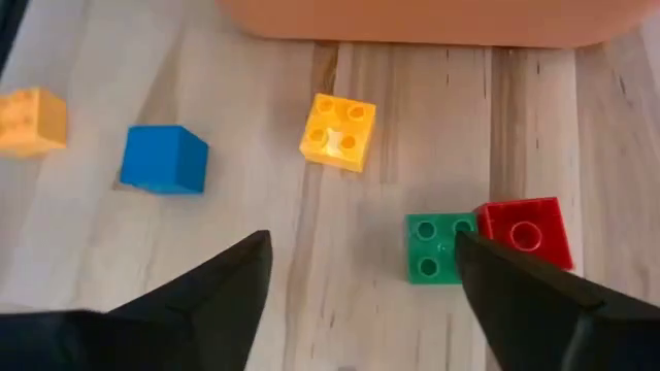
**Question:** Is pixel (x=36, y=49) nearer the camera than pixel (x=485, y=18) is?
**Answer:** no

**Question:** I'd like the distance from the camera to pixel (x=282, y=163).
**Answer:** 0.188 m

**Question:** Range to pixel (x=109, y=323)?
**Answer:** 0.041 m

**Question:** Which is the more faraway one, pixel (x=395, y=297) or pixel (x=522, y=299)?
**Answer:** pixel (x=395, y=297)

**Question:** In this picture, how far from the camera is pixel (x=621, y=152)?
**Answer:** 0.169 m

